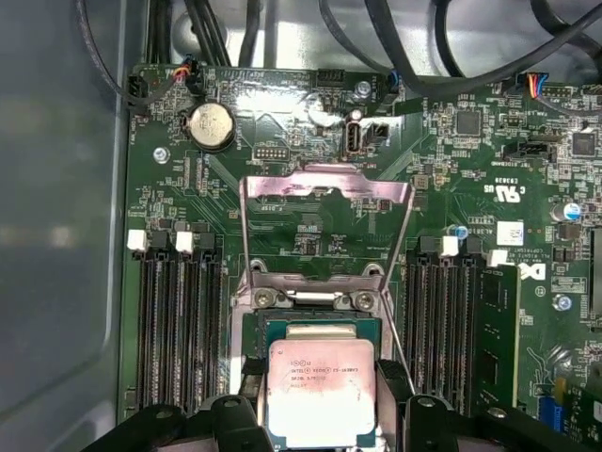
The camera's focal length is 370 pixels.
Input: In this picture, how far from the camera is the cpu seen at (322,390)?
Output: 0.148 metres.
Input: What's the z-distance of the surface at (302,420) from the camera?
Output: 0.146 metres.
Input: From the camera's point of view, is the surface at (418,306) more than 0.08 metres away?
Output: Yep.
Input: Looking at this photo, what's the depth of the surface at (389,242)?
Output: 0.179 metres.
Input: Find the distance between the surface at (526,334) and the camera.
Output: 0.180 metres.
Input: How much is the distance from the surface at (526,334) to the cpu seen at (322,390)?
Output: 0.107 metres.
